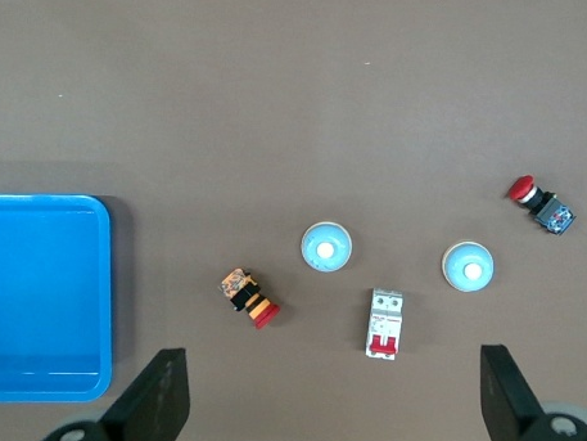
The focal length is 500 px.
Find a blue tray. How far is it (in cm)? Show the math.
Pixel: (31, 255)
Edges: (32, 196), (32, 401)
Apparent span = 401 - 196 = 205 px
Physical span: about 26.1 cm
Distance = focal length * physical span / apparent span = 500 * 26.1 / 205 = 63.7 cm
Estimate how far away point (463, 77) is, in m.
0.639
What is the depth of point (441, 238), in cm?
64.3
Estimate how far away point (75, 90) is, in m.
0.649
